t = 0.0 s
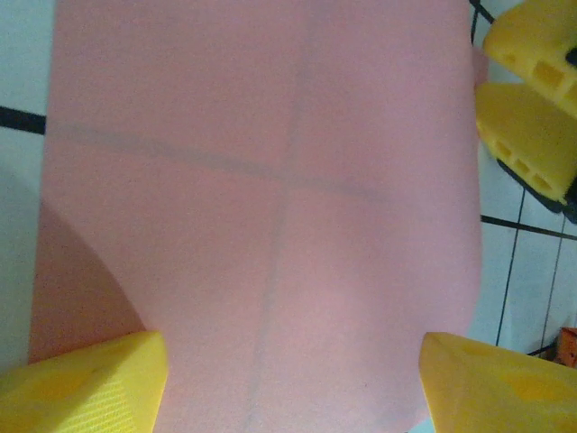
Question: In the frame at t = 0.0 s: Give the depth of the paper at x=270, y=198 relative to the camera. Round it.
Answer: Approximately 4 inches

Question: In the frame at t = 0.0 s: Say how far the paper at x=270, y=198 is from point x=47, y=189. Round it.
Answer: Approximately 2 inches

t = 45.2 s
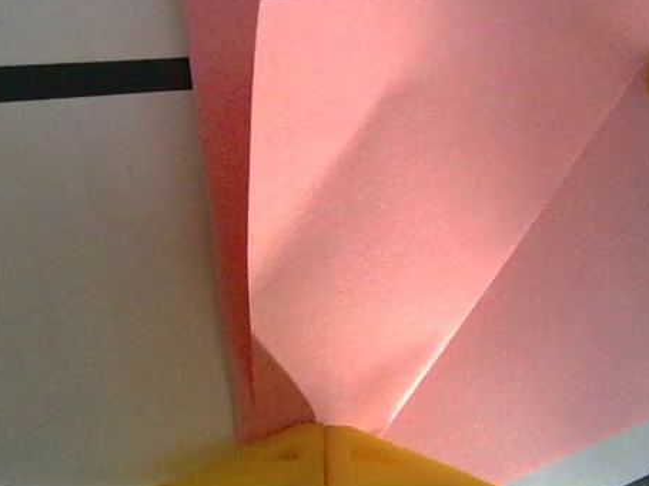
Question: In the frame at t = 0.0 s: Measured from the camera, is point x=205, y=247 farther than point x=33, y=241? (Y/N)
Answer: Y

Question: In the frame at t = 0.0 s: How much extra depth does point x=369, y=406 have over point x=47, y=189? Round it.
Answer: Approximately 3 inches

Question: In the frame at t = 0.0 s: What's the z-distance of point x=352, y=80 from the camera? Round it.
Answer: Approximately 5 inches

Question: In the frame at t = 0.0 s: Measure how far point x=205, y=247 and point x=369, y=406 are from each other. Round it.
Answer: Approximately 4 inches

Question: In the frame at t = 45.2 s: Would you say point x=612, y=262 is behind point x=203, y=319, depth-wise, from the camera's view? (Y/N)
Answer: Y

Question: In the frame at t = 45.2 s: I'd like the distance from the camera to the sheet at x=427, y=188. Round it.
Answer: Approximately 4 inches

